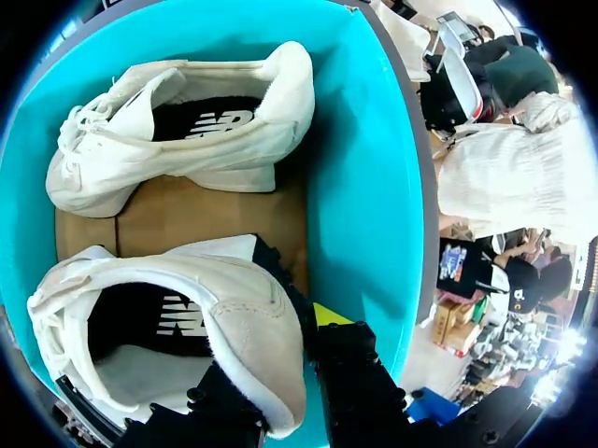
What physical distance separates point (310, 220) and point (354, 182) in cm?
8.0

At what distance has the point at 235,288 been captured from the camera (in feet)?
0.243

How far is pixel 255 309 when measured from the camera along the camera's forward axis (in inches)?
2.76

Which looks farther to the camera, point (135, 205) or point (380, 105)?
point (135, 205)

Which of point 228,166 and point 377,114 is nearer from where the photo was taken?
point 377,114

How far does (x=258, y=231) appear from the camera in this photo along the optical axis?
187mm

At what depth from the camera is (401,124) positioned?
72 mm

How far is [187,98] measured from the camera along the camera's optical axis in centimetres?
12.0

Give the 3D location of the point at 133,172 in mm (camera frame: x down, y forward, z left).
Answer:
(-33, 82, 95)

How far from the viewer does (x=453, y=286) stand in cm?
82.9

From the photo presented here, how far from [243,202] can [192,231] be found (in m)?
0.056

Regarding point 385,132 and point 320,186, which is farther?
point 320,186

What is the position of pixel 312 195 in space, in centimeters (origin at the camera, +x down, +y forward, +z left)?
(-3.1, 18.2, -1.4)

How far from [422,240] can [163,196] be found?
0.207 m

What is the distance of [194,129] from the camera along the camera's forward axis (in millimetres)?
131

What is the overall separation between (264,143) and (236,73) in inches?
2.42

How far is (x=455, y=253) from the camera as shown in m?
0.873
